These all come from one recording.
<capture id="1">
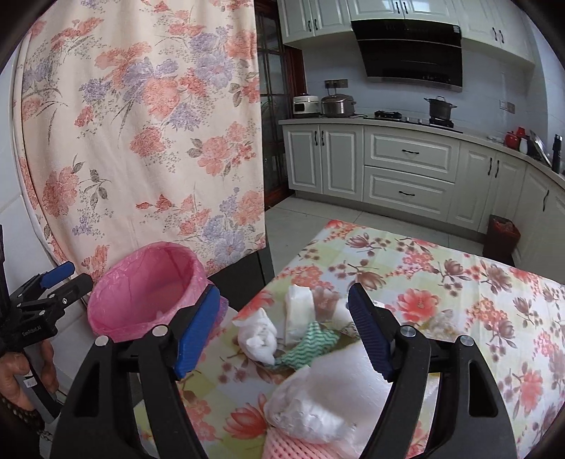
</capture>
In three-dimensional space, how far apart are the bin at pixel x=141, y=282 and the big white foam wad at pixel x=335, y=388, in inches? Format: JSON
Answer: {"answer_in": 18}
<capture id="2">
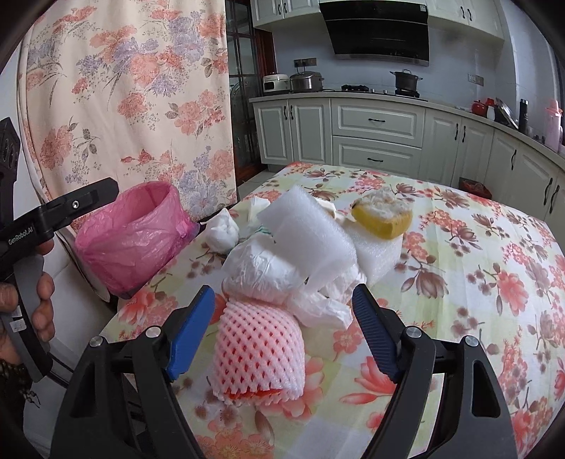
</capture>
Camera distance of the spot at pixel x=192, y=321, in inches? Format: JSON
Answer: {"answer_in": 3}
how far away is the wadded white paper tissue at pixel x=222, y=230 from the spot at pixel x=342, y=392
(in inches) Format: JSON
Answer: {"answer_in": 10}
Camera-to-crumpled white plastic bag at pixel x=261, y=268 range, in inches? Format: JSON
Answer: {"answer_in": 8}
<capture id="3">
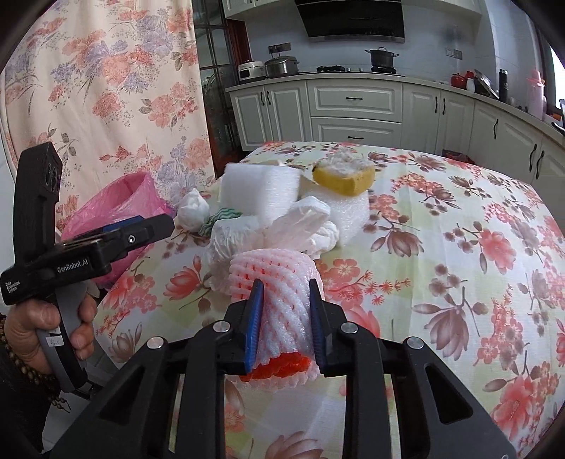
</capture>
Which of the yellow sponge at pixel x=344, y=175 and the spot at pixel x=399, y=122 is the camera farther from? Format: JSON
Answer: {"answer": "spot at pixel x=399, y=122"}
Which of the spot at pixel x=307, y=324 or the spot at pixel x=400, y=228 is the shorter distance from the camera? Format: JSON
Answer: {"answer": "spot at pixel x=307, y=324"}
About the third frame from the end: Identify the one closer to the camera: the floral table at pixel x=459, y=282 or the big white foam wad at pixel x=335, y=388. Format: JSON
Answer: {"answer": "big white foam wad"}
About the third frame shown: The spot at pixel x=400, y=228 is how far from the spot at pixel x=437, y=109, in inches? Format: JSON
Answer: {"answer_in": 61}
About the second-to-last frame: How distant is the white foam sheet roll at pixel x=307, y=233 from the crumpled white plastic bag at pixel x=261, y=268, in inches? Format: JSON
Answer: {"answer_in": 2}
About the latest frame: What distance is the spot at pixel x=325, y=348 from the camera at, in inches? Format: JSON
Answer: {"answer_in": 3}
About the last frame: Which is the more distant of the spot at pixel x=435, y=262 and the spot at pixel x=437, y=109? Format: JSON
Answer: {"answer": "spot at pixel x=437, y=109"}
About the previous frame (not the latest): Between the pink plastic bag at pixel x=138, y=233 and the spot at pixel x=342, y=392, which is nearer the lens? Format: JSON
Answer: {"answer": "spot at pixel x=342, y=392"}
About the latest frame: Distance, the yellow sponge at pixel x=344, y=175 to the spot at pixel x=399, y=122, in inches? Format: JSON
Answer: {"answer_in": 62}
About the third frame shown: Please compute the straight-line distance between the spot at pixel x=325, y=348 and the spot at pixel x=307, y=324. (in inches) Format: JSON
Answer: {"answer_in": 1}
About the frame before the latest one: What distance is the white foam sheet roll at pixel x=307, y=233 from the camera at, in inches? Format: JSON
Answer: {"answer_in": 7}
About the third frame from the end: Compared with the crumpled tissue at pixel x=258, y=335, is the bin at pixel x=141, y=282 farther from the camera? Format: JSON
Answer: {"answer": true}
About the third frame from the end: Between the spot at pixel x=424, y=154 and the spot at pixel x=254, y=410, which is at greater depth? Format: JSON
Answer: {"answer": "spot at pixel x=424, y=154"}
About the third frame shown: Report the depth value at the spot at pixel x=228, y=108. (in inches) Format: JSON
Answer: {"answer_in": 81}
